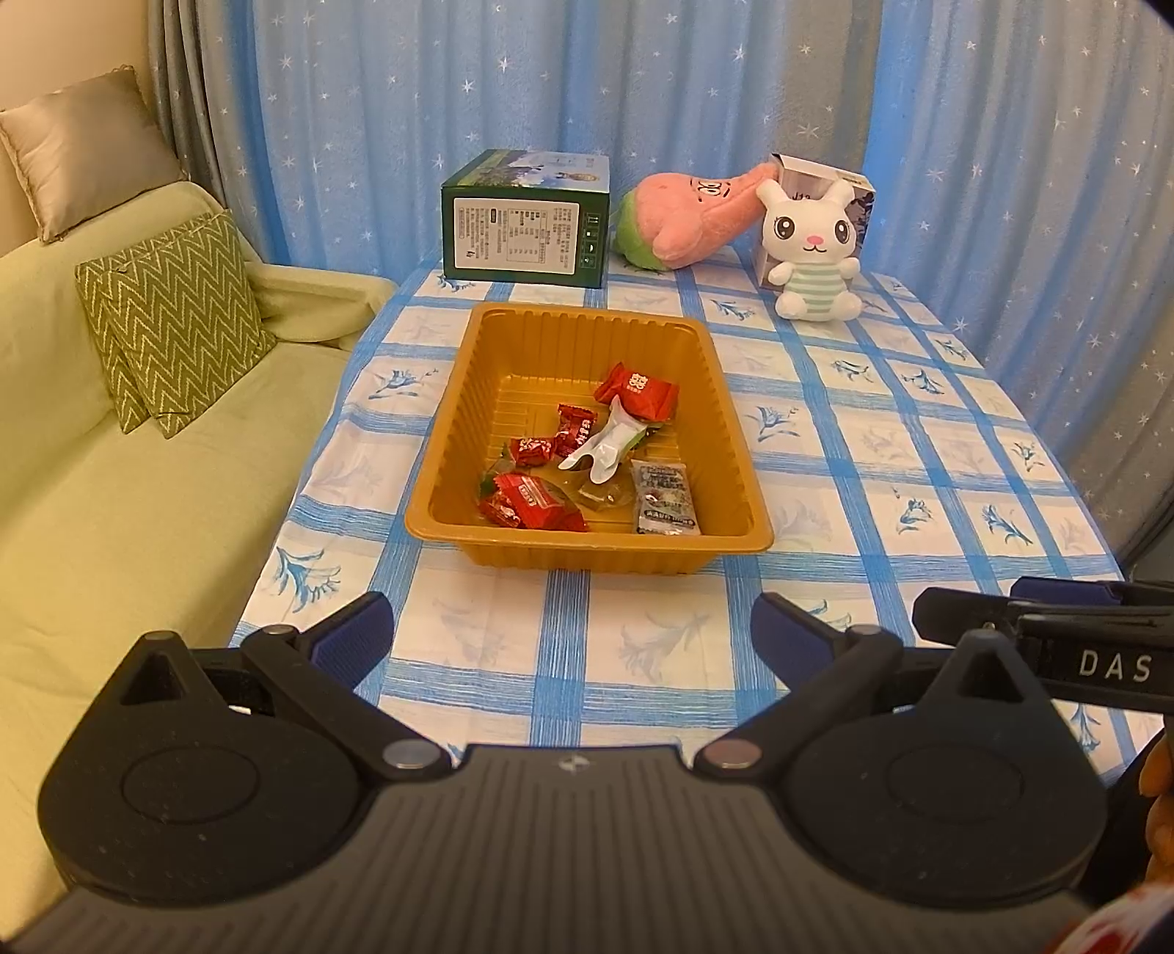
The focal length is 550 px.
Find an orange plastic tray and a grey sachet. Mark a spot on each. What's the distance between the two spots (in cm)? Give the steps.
Orange plastic tray: at (529, 344), depth ≈ 50.3 cm
Grey sachet: at (664, 500), depth ≈ 37.6 cm
Offset in the image plane ≈ 17.1 cm
Depth offset = 50.3 − 37.6 = 12.7 cm
Total distance = √(offset in the image plane² + depth offset²) = √(17.1² + 12.7²) = 21.3 cm
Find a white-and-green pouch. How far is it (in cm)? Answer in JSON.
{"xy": [604, 444], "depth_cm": 41.8}
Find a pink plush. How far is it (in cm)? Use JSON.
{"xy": [690, 213], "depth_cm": 65.8}
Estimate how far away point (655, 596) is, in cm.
35.3
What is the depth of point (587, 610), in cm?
34.3
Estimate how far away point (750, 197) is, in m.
0.65
